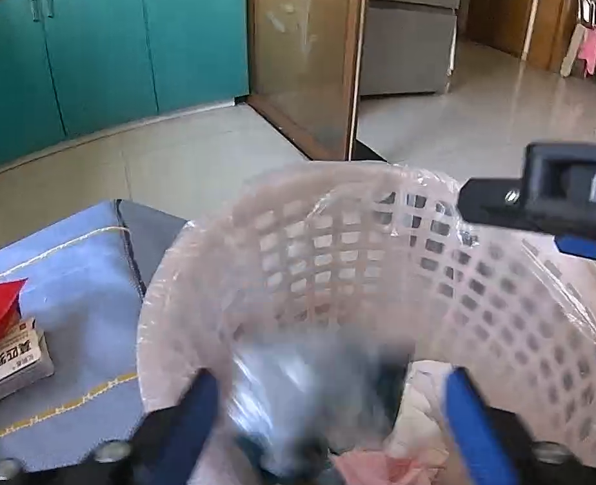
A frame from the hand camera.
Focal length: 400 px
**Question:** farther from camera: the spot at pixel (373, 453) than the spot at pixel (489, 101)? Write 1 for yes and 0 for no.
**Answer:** 0

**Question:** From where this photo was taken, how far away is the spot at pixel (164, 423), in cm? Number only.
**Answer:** 8.1

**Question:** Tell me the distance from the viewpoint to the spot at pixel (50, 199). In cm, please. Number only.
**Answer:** 119.5

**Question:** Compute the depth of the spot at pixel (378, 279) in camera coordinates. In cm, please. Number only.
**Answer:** 33.1

